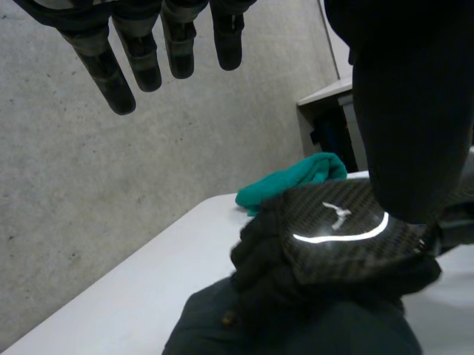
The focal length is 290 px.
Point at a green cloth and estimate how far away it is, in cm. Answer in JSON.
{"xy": [323, 166], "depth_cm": 61.9}
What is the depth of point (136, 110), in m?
0.791
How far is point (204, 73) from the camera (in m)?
1.052
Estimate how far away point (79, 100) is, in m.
0.666
